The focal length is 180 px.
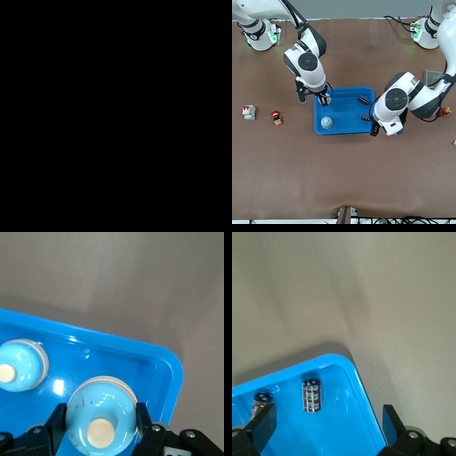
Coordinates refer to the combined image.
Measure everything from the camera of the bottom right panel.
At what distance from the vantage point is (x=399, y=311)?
26.3 centimetres

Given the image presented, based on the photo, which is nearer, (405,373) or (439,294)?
(439,294)

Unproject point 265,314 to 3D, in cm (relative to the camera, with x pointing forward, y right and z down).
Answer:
(28.1, -12.3, -4.6)

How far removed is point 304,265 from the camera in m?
0.259

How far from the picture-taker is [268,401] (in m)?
0.292

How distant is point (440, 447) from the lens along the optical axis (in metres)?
0.098

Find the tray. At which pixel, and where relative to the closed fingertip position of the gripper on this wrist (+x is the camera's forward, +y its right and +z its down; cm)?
[329,359], offset (9.0, -0.7, -4.3)

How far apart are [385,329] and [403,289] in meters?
0.062

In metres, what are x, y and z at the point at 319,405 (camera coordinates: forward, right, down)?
(0.280, -0.038, 0.095)

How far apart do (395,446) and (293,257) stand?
262 millimetres

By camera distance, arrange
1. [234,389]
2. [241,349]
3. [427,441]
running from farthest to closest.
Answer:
1. [241,349]
2. [234,389]
3. [427,441]

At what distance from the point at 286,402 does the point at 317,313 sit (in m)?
0.164

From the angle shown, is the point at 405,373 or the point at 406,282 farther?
the point at 405,373

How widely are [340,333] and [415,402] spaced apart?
166mm

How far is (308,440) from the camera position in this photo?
326 mm

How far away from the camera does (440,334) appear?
26.7cm

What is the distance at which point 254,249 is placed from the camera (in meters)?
0.259

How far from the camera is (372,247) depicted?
9.72 inches
